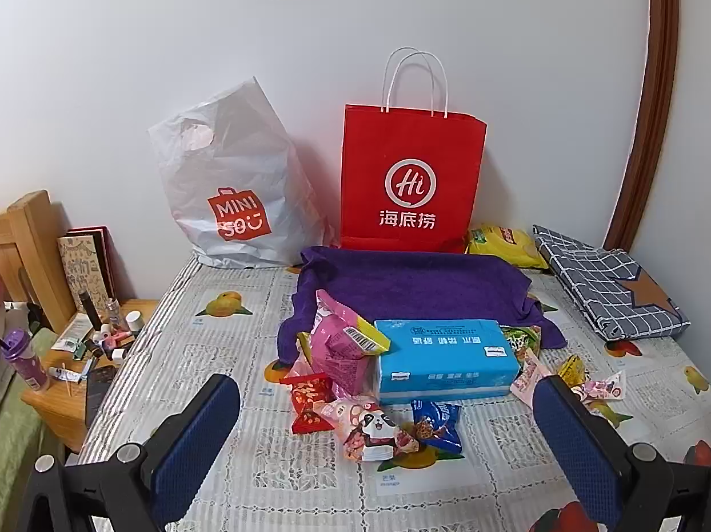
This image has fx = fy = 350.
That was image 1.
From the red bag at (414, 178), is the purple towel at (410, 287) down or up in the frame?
down
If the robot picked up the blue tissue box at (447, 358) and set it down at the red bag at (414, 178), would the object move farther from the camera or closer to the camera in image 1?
farther
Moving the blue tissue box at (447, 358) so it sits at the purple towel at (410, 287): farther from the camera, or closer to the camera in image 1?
farther
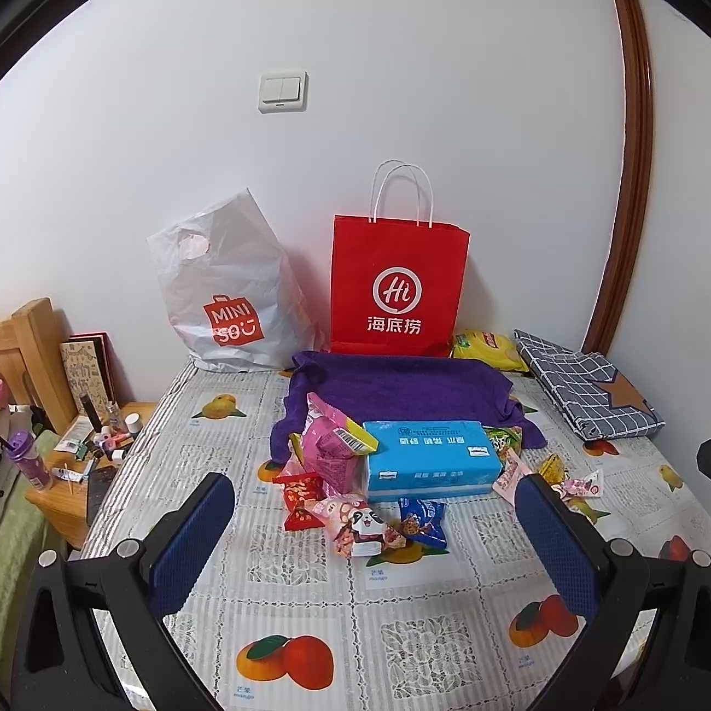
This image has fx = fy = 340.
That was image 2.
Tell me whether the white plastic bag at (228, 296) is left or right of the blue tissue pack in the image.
left
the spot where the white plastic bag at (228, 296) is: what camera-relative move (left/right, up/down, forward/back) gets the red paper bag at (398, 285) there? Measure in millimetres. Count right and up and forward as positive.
(-271, -29, -72)
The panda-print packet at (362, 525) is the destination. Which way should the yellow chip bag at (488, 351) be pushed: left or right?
left
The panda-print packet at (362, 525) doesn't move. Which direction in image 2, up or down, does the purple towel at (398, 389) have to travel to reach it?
down
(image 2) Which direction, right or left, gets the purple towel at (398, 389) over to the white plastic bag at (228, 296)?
left
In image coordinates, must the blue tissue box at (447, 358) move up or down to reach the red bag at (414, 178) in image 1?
up
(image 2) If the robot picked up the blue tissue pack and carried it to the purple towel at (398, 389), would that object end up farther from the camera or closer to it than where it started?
farther
